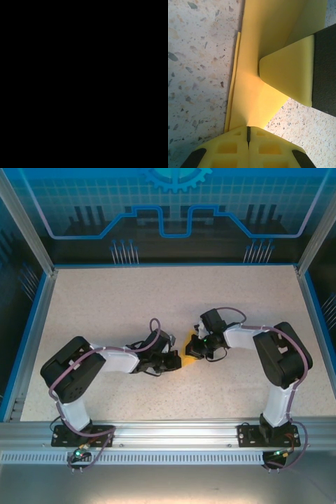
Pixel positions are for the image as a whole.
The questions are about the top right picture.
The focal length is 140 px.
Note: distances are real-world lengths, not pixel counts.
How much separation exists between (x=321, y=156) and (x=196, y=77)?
0.21m

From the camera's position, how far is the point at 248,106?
9.4 centimetres

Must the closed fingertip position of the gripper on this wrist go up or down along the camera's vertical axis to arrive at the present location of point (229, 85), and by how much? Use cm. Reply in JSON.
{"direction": "up", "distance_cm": 3.3}

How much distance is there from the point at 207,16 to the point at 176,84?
38 millimetres

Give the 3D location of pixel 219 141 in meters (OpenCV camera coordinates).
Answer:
(-0.017, 0.029, 0.069)

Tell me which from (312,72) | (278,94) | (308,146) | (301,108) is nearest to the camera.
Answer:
(312,72)

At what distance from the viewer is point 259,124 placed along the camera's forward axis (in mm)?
104

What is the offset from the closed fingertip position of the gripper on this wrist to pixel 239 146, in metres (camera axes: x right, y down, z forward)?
(-0.004, -0.004, -0.028)

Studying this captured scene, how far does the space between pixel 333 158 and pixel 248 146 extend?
23.1 cm

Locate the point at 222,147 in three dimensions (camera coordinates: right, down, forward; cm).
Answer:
(-1.5, 3.3, 6.9)

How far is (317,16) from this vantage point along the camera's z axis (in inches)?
5.28

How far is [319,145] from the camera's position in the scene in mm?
183

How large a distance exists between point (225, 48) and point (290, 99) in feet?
0.26

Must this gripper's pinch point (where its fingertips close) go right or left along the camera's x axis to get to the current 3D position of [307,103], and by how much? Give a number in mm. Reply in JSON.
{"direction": "right", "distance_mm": 30}

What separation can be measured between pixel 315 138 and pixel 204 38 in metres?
0.17

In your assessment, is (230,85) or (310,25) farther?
(310,25)

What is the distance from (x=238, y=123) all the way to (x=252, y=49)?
0.162ft

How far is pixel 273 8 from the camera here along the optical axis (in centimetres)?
9.6

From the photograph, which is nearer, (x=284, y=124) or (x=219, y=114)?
(x=219, y=114)

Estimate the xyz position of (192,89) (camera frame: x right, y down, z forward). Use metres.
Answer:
(-0.031, 0.003, 0.069)

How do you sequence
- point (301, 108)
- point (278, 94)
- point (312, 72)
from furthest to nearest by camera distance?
point (301, 108)
point (278, 94)
point (312, 72)

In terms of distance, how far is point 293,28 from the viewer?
0.373ft

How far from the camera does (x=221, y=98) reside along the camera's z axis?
8.1cm

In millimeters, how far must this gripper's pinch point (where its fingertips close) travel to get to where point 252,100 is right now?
23

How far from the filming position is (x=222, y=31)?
2.95 inches

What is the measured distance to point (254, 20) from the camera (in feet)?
0.28

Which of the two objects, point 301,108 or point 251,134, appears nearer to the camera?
point 251,134
